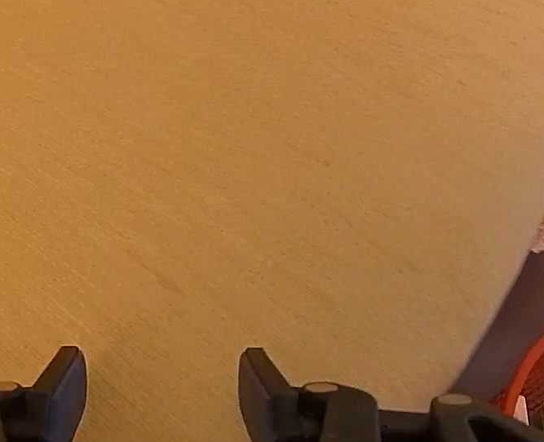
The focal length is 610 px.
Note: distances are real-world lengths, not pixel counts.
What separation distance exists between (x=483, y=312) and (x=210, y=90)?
0.377 feet

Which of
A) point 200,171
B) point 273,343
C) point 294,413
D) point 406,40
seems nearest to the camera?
point 294,413

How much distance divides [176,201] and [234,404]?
0.062 metres

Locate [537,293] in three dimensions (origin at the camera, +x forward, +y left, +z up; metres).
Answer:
(0.652, -0.307, -0.082)

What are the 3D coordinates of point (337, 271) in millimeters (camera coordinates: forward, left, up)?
(180, -19, -15)

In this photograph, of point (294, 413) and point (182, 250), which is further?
point (182, 250)

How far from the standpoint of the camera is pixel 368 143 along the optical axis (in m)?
0.206

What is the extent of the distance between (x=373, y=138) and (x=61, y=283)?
0.114 m

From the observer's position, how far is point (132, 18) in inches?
8.30

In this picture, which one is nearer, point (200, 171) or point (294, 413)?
point (294, 413)

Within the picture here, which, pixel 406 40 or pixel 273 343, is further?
pixel 406 40

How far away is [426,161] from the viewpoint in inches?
8.22

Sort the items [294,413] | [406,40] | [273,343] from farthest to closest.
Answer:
[406,40]
[273,343]
[294,413]

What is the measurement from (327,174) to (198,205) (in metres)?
0.044

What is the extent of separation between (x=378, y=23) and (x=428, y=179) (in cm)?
7.3

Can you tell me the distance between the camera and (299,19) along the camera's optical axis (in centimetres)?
22.9

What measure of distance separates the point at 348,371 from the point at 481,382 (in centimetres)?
48.5

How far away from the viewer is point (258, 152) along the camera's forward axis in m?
0.194

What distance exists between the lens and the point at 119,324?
0.156m

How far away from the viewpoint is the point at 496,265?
7.69 inches

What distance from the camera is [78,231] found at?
167 mm

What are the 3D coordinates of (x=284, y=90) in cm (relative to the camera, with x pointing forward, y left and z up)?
(20.9, -0.5, 4.5)

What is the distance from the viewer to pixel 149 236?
0.171 m
